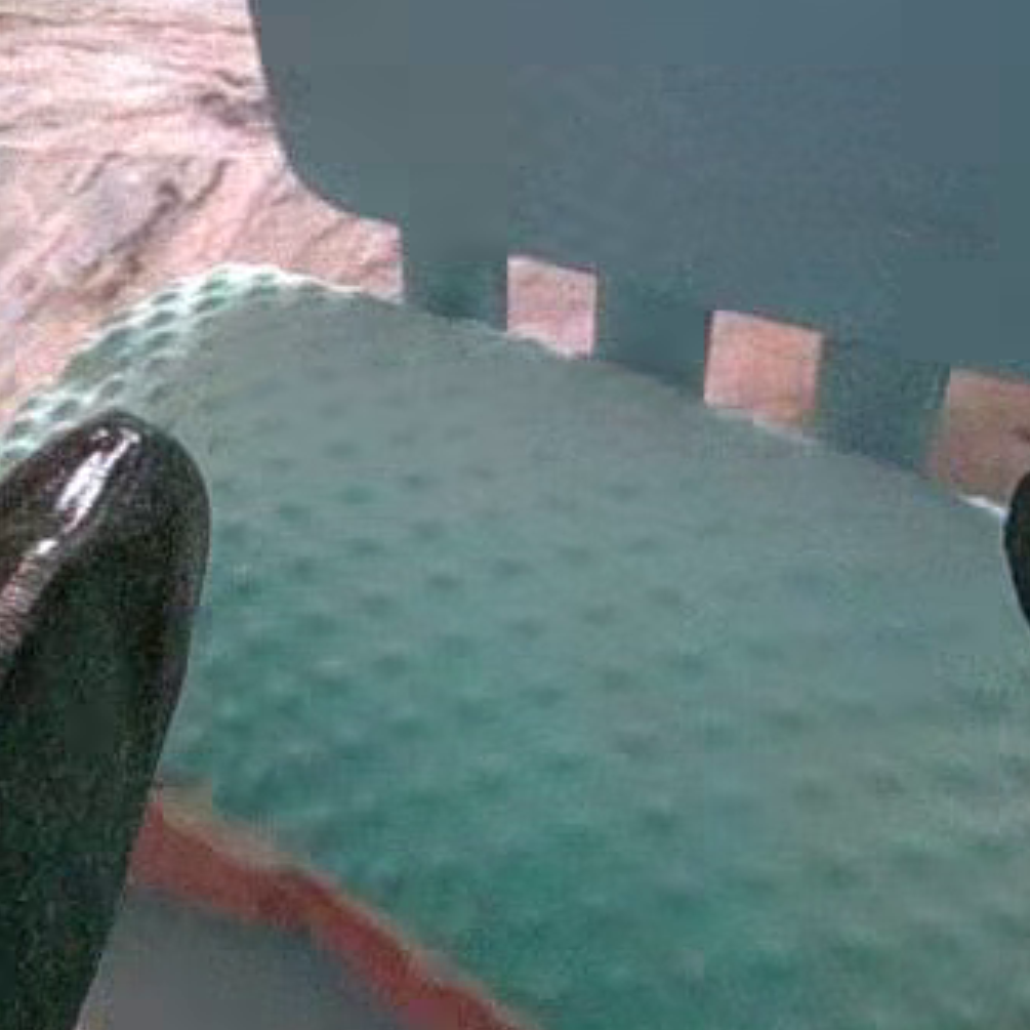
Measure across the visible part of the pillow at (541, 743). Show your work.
Real size ≈ 19.6 cm
Edges: (407, 937), (759, 432)
Size in the image = √((759 − 407)² + (937 − 432)²) = 616 px
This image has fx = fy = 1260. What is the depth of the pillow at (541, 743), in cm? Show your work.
Depth = focal length × real size / size in the image = 1260 × 19.6 / 616 = 40.1 cm
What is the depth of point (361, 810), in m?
0.36
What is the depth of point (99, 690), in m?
0.08
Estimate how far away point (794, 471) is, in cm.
41.9
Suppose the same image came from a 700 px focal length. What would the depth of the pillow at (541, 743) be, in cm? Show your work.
Depth = focal length × real size / size in the image = 700 × 19.6 / 616 = 22.3 cm
